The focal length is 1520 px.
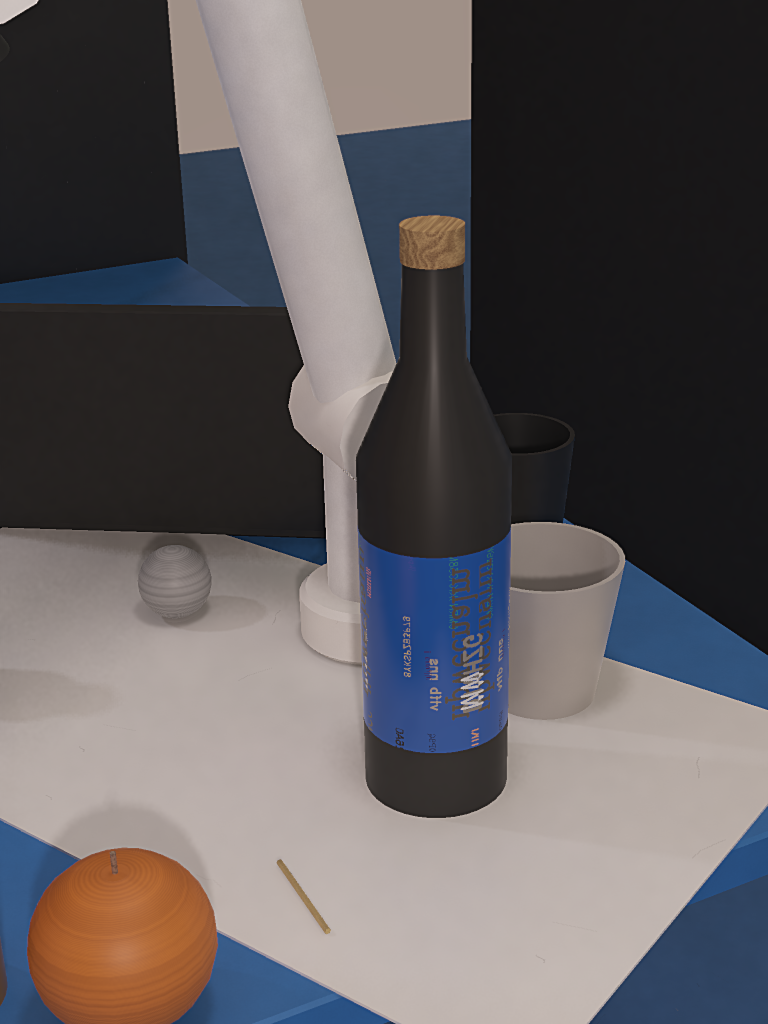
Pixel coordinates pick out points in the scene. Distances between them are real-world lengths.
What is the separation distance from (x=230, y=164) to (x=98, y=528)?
4422 mm

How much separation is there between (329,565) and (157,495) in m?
0.19

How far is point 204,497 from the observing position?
106.6 cm

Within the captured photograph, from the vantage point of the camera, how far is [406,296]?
0.69 m

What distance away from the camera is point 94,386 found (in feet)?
3.27

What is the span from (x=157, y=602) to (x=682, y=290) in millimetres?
1281

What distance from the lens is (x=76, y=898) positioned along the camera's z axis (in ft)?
2.05

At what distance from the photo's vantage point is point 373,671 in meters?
0.76

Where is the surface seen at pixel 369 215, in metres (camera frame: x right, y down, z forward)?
(-0.044, -0.906, 4.632)

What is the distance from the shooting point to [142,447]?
1.03m

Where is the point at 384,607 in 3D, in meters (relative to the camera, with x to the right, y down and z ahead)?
(0.000, 0.047, 0.740)

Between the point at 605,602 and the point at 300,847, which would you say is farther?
the point at 605,602

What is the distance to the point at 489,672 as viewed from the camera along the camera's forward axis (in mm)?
757

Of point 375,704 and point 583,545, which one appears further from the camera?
point 583,545

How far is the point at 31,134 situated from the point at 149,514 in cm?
72.5

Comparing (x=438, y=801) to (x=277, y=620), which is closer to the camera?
(x=438, y=801)

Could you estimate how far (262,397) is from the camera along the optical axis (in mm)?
988
